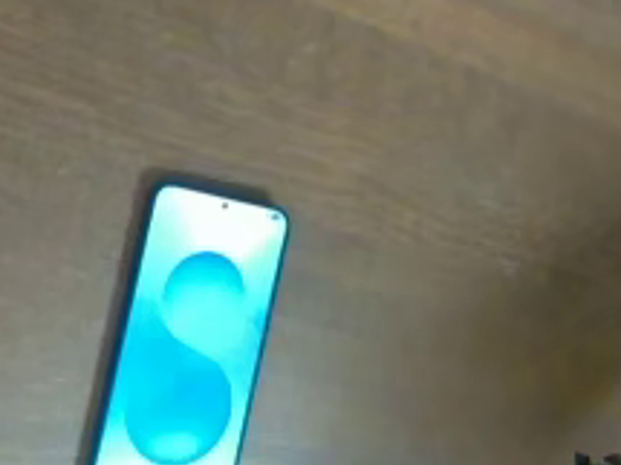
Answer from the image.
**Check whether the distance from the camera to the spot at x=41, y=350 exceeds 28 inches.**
no

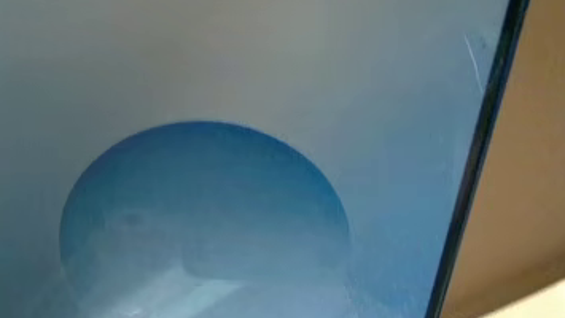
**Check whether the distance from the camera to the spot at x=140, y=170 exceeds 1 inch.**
yes

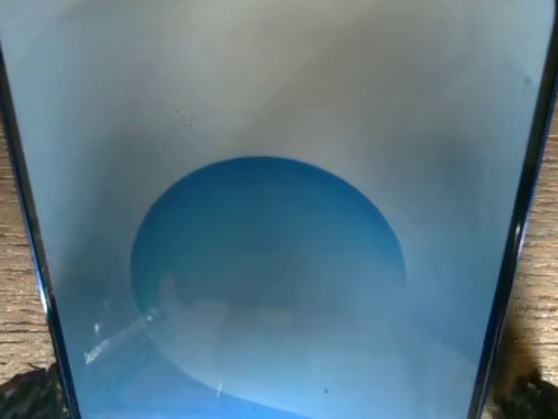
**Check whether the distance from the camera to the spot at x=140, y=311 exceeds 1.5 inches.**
yes

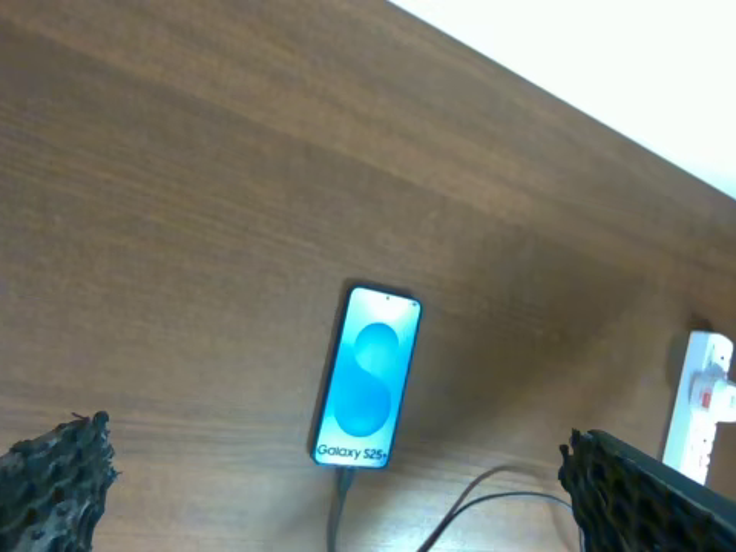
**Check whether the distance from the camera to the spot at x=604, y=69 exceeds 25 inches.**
no

